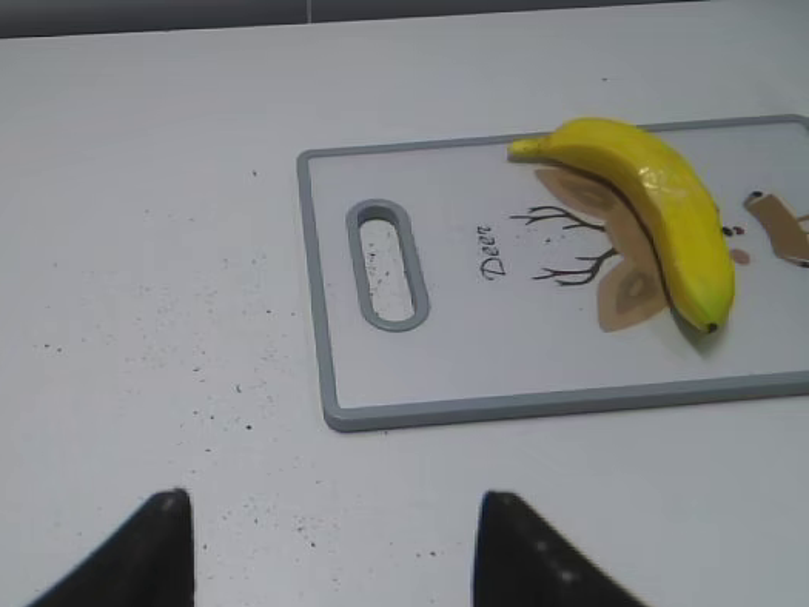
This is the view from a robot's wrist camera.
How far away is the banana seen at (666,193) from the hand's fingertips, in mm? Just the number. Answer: 399
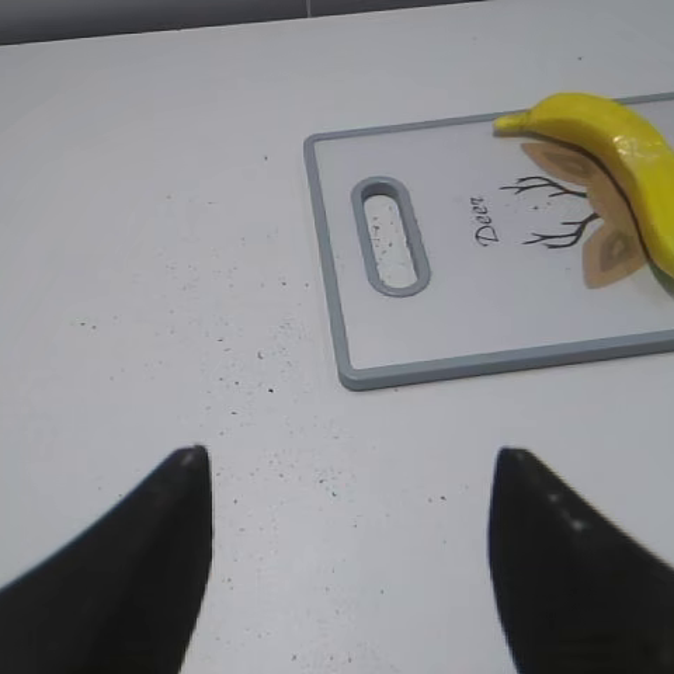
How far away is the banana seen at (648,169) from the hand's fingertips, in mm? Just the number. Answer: 393
